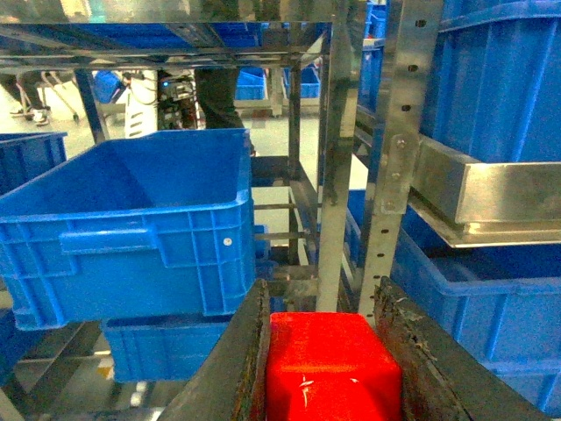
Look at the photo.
Question: Could you estimate how far the shelf seen at 400,131 is from the camera? Roughly is fine. Say it as you would aloud.
Answer: Forty-eight centimetres.

Question: Depth comparison between the surface at 492,74 and the red block seen at 331,368: which is farther?
Answer: The surface at 492,74.

Question: Which has more distance from the camera: the surface at 81,77 or the surface at 535,381?
Answer: The surface at 81,77.

Question: What's the camera depth reading for the surface at 211,395? Roughly is fine. Say it as you would aloud.
Answer: Six centimetres.

Question: depth from camera for the surface at 91,197
Roughly is fine. Say it as you would aloud.
Answer: Sixty-nine centimetres.

